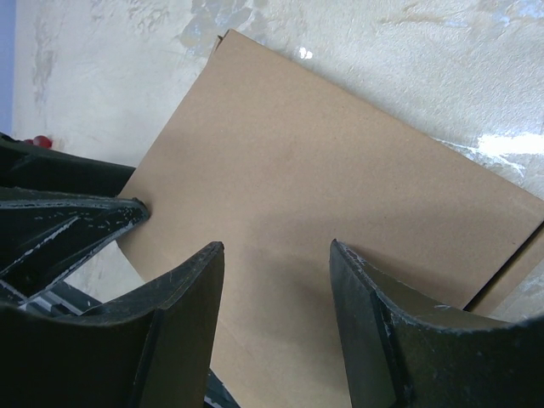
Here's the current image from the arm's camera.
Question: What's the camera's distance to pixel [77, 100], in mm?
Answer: Depth: 416 millimeters.

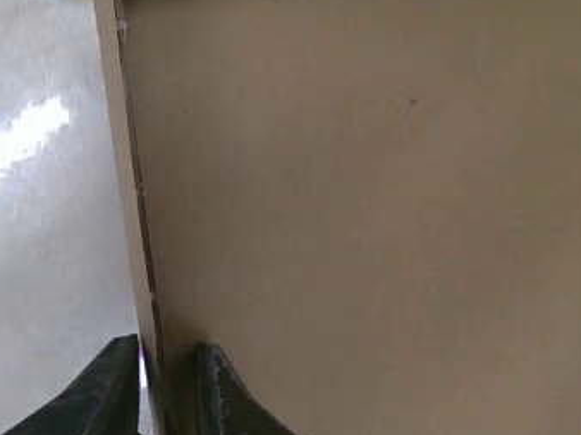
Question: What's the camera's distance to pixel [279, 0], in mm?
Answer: Depth: 159 millimeters.

